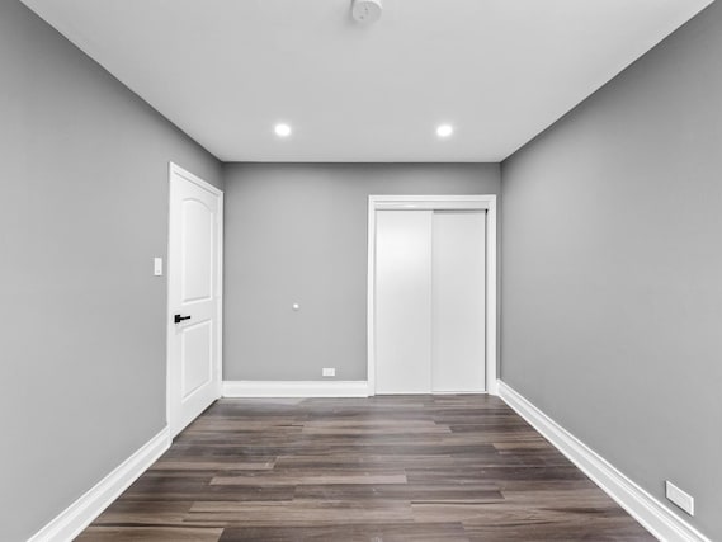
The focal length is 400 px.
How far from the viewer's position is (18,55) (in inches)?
65.4

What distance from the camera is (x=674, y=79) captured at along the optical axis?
189cm

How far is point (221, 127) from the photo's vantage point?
3107 mm

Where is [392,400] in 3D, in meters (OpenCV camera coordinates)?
(0.32, 1.31, 3.99)

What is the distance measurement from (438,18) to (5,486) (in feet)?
8.78

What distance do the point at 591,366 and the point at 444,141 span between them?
2075 millimetres

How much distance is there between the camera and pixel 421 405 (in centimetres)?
384

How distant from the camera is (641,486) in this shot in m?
2.08

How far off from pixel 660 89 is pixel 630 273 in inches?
37.3

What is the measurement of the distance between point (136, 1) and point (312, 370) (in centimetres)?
328

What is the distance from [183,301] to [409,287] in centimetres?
216

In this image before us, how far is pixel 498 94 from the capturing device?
2.53 m

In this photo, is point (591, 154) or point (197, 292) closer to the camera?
point (591, 154)

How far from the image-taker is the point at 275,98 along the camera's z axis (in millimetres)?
2567

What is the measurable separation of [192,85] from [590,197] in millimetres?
2620

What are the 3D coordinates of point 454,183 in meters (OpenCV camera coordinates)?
(0.98, -0.91, 4.11)

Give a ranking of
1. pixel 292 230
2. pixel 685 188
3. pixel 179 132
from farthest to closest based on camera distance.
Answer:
1. pixel 292 230
2. pixel 179 132
3. pixel 685 188

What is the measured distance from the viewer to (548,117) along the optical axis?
2912 mm

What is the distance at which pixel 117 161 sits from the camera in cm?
236

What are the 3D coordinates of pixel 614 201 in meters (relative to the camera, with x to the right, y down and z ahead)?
(1.50, -0.41, 2.33)

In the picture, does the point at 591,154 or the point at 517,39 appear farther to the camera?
the point at 591,154

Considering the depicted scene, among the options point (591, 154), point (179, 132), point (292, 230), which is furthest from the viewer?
point (292, 230)

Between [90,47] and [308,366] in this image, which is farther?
[308,366]
